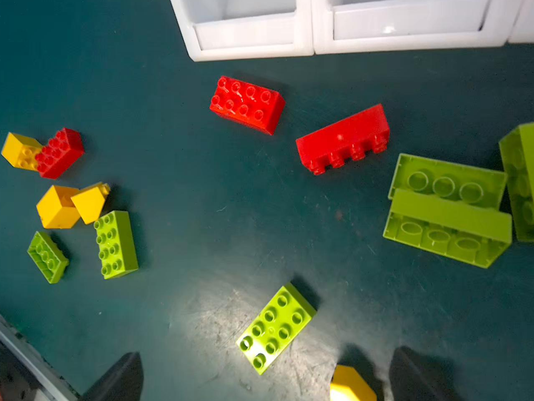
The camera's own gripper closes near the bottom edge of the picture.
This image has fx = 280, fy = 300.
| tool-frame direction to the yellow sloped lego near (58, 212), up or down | Down |
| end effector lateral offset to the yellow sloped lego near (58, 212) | Left by 23.4 centimeters |
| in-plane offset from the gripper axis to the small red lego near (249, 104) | Left by 0.9 centimeters, up by 5.8 centimeters |
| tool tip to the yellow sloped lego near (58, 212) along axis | 22.9 centimeters |
